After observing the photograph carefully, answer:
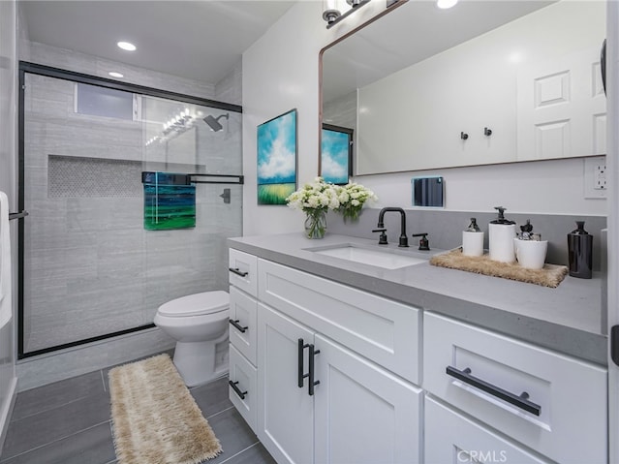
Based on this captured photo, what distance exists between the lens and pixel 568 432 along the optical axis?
0.50 metres

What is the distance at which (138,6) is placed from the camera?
196 centimetres

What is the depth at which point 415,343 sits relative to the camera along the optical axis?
708 millimetres

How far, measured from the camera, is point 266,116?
2368mm

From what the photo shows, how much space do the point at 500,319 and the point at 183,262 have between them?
252cm

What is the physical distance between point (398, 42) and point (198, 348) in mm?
2117

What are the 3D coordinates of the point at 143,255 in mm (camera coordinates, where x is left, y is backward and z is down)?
(1363, -2495, 192)

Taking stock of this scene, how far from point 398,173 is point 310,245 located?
55 cm

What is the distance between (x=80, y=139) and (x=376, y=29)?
89.9 inches

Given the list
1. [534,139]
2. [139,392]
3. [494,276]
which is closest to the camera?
[494,276]

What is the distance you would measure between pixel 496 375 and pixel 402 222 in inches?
33.1

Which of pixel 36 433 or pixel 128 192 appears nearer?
pixel 36 433

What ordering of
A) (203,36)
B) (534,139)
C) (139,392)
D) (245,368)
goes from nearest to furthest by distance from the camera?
(534,139) → (245,368) → (139,392) → (203,36)

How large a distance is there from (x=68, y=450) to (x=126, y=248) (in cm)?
140

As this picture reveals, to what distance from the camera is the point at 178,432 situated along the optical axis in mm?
1529

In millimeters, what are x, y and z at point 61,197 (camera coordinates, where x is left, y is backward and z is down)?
(1893, -2315, -265)

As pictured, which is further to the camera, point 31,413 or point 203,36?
point 203,36

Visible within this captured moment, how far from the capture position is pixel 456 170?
1239 mm

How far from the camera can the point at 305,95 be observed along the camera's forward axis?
1.95 m

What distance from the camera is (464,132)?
1.20 meters

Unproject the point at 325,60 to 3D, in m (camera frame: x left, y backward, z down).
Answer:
(-0.10, -1.77, -1.00)

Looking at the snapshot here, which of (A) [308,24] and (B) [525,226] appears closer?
(B) [525,226]

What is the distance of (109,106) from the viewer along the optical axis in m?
2.41
